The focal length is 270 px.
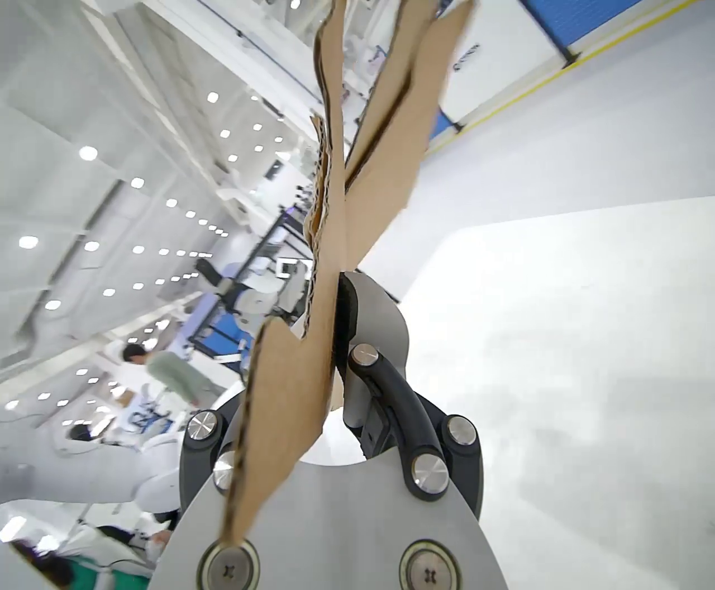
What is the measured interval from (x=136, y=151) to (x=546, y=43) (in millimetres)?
5014

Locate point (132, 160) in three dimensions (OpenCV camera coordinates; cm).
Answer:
(-306.5, -194.1, 381.6)

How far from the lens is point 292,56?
366.0cm

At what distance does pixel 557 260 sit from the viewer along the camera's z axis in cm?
38.8

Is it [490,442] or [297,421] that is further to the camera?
[490,442]

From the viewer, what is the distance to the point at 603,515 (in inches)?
7.90

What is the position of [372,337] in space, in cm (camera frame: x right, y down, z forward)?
(1.0, 1.7, 9.8)

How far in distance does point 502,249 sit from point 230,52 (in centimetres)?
470.9

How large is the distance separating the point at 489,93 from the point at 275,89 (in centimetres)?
289.4

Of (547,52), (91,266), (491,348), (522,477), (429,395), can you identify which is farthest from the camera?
(91,266)

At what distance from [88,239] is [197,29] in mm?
3246

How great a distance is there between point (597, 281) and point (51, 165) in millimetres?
4583

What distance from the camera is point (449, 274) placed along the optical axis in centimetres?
60.4

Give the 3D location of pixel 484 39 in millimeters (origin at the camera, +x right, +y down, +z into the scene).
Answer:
(1289, -2300, 2224)

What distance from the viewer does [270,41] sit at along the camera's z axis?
3.551 m

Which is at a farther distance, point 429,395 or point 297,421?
point 429,395

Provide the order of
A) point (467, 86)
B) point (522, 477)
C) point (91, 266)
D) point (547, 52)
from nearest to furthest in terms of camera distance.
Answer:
point (522, 477) < point (547, 52) < point (467, 86) < point (91, 266)

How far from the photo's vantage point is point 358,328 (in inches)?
3.84

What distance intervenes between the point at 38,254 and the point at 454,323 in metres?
4.871

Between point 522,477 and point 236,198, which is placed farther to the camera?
point 236,198

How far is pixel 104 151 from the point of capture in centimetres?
334.3

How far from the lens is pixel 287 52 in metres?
3.633

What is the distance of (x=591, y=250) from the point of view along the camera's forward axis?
348 millimetres
